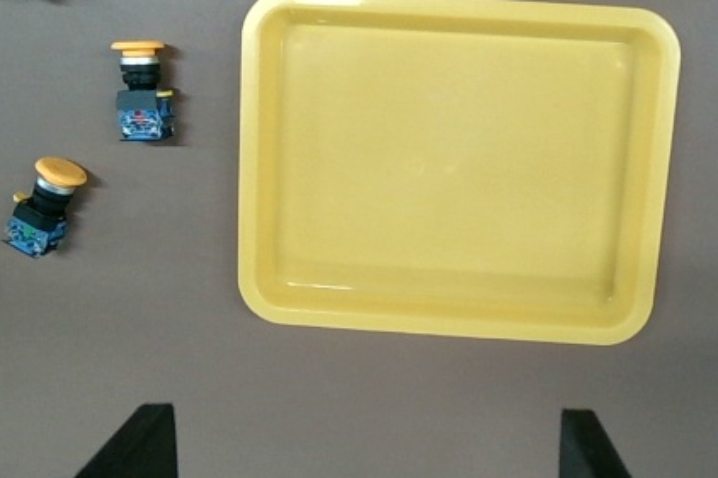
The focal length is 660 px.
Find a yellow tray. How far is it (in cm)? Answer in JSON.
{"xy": [455, 157], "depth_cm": 53.5}
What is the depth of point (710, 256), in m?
0.538
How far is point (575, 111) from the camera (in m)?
0.526
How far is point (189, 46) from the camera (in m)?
0.532
